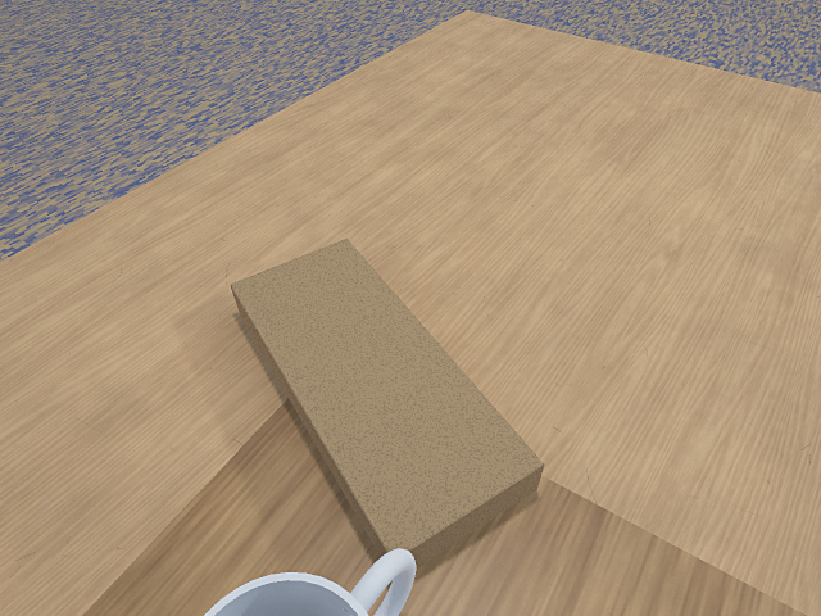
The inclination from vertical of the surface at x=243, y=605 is 0 degrees.
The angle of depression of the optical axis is 46 degrees.
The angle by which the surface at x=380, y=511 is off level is 0 degrees.
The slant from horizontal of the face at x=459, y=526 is 89 degrees.
